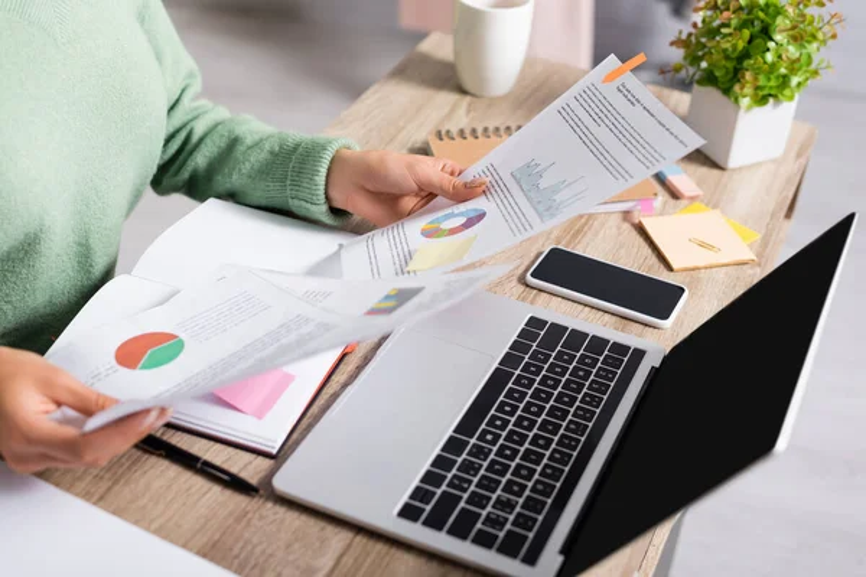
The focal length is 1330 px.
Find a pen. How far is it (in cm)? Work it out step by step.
Position in the image: (195, 463)
Edge pixels: (142, 440), (257, 492)
Size in the image = √((257 − 142)² + (492 − 440)²) = 126 px
Actual size ≈ 9.2 cm
Distance = focal length × actual size / size in the image = 1330 × 9.2 / 126 = 97.1 cm
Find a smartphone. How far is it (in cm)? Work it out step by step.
Position in the image: (608, 287)
Edge pixels: (533, 266), (681, 307)
Size in the image = √((681 − 533)² + (307 − 266)²) = 154 px
Actual size ≈ 13.2 cm
Distance = focal length × actual size / size in the image = 1330 × 13.2 / 154 = 114.0 cm
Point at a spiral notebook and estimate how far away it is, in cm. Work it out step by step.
Position in the image: (497, 136)
Edge pixels: (430, 133), (658, 202)
Size in the image = √((658 − 430)² + (202 − 133)²) = 238 px
Actual size ≈ 23.4 cm
Distance = focal length × actual size / size in the image = 1330 × 23.4 / 238 = 130.8 cm
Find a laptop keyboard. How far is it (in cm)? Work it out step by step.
Position in the image: (524, 440)
Edge pixels: (455, 535), (599, 336)
Size in the image = √((599 − 455)² + (535 − 336)²) = 246 px
Actual size ≈ 18.0 cm
Distance = focal length × actual size / size in the image = 1330 × 18.0 / 246 = 97.3 cm
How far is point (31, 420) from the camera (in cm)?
90.4
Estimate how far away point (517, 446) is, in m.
0.967
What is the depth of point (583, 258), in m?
1.169
